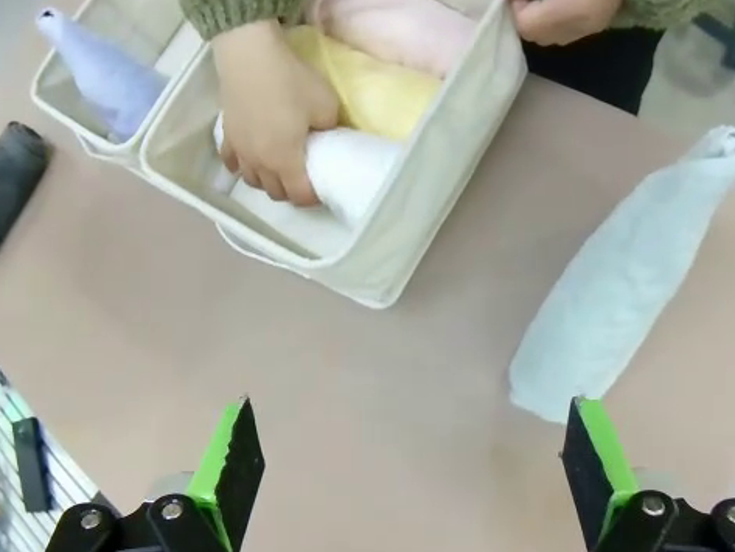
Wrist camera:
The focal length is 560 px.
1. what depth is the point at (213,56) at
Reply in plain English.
The point at (213,56) sits 0.458 metres from the camera.
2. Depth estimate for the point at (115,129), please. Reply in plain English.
From where the picture was taken, the point at (115,129) is about 0.537 metres away.
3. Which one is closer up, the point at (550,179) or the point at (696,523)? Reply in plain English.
Looking at the point at (550,179) and the point at (696,523), what sits nearer the lens is the point at (696,523).
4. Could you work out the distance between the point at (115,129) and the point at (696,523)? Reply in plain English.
Measured in 3D, the distance from the point at (115,129) to the point at (696,523) is 0.589 metres.
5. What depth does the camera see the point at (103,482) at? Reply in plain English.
The point at (103,482) sits 0.545 metres from the camera.
